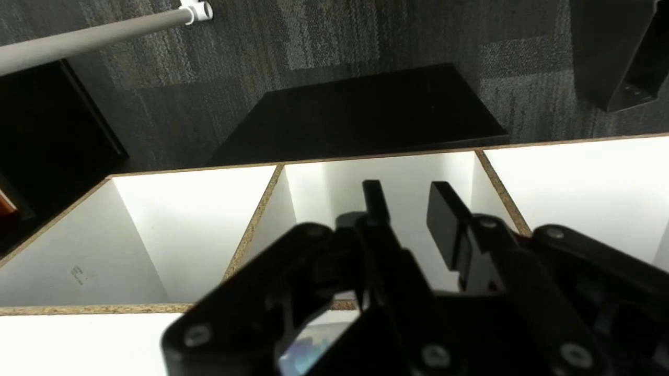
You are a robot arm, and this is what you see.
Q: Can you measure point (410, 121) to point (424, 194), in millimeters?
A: approx 164 millimeters
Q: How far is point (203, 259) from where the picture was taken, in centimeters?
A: Looks like 65.6 centimeters.
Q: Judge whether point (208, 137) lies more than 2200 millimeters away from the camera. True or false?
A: False.
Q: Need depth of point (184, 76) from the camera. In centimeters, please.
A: Approximately 94.4 centimeters.
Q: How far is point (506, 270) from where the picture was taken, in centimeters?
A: Depth: 9.5 centimeters.
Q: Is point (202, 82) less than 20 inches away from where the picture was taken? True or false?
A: False.
